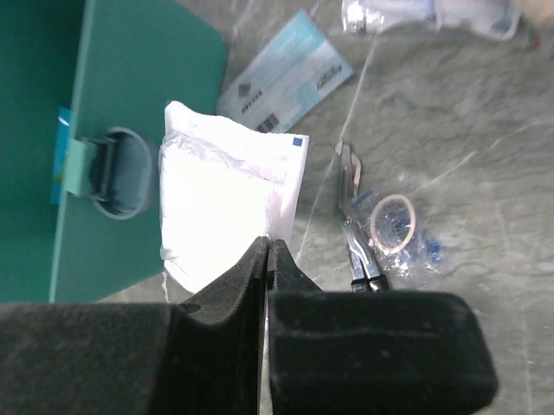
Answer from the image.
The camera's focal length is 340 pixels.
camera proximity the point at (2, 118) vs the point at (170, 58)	The point at (170, 58).
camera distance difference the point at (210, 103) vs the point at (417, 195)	0.035m.
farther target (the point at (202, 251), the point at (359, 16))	The point at (359, 16).
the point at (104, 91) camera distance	0.172m.
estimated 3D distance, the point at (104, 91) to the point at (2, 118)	0.164m.
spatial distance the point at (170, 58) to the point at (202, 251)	0.123m.
